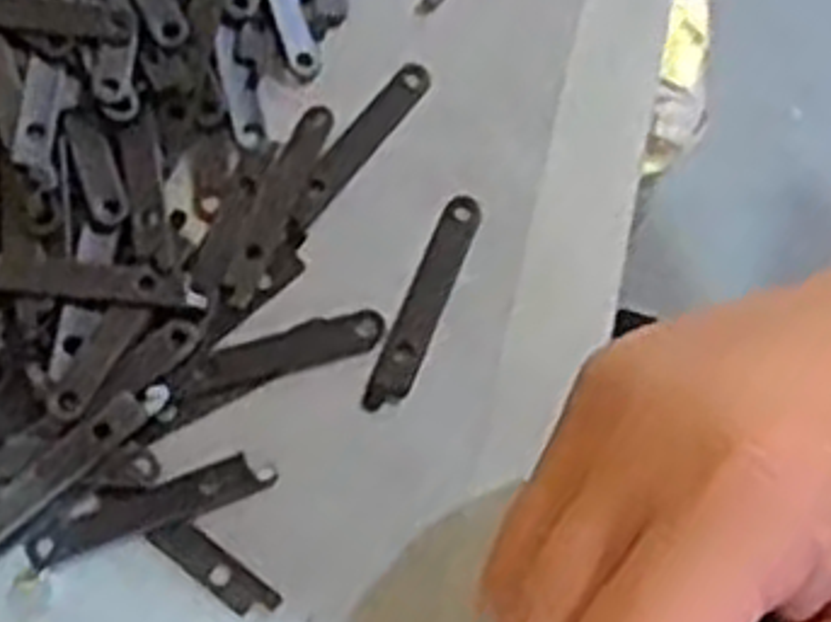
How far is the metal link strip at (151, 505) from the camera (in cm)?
33.5
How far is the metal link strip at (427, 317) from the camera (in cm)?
35.5
